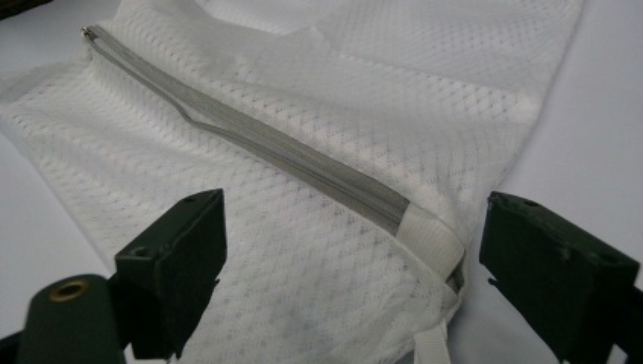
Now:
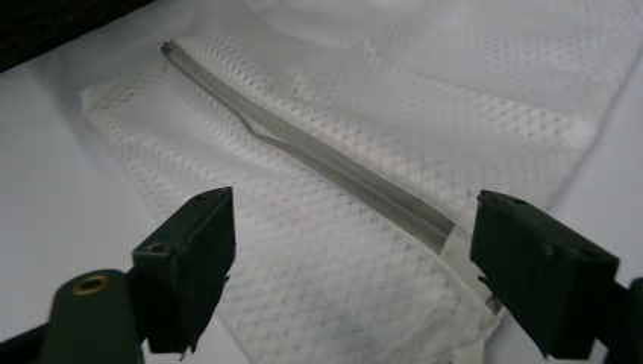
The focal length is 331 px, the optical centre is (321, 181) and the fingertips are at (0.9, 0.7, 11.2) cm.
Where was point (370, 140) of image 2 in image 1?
[317, 118]
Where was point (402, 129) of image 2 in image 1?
[351, 110]
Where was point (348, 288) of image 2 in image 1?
[298, 281]
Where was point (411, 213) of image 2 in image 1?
[364, 193]
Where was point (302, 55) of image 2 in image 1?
[242, 39]
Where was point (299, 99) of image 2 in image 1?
[240, 81]
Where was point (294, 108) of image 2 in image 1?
[234, 89]
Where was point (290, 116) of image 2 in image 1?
[229, 97]
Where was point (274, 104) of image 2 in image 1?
[212, 86]
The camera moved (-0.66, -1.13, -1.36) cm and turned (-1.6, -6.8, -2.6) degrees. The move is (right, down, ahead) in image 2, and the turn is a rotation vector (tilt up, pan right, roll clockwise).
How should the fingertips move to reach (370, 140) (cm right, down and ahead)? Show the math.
In image 1: (317, 118)
Lens distortion: small
With the camera's turn undone = (317, 118) rotated by (1.6, 6.8, 2.6) degrees = (360, 109)
Parallax in y = 109 - 140 = -31 px
Pixels from centre = 109 - 181 = -72 px
Depth = (focal length * move down - pixels from centre * move ahead) / parallax = (331 * (-1.13) - (-72) * (-1.36)) / (-31) = (-374.03 - 97.92) / (-31) = -471.95 / (-31) = 15.2 cm
Right of the camera = (x - centre x) * depth / focal length = (370 - 321) * 15.2 / 331 = 2.3 cm
Down from the camera = (y - centre y) * depth / focal length = (140 - 181) * 15.2 / 331 = -1.9 cm
From the fingertips = (right, down, depth) - fingertips = (2.3, -1.9, 15.2) - (0.9, 0.7, 11.2) = (1.4, -2.6, 4.0) cm
If I closed now, would that point be between the fingertips? no
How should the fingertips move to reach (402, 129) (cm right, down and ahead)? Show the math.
In image 1: (351, 110)
Lens distortion: small
With the camera's turn undone = (351, 110) rotated by (1.6, 6.8, 2.6) degrees = (395, 101)
Parallax in y = 101 - 129 = -28 px
Pixels from centre = 101 - 181 = -80 px
Depth = (focal length * move down - pixels from centre * move ahead) / parallax = (331 * (-1.13) - (-80) * (-1.36)) / (-28) = (-374.03 - 108.8) / (-28) = -482.83 / (-28) = 17.2 cm
Right of the camera = (x - centre x) * depth / focal length = (402 - 321) * 17.2 / 331 = 4.2 cm
Down from the camera = (y - centre y) * depth / focal length = (129 - 181) * 17.2 / 331 = -2.7 cm
From the fingertips = (right, down, depth) - fingertips = (4.2, -2.7, 17.2) - (0.9, 0.7, 11.2) = (3.3, -3.4, 6.0) cm
If I closed now, would that point be between the fingertips? no
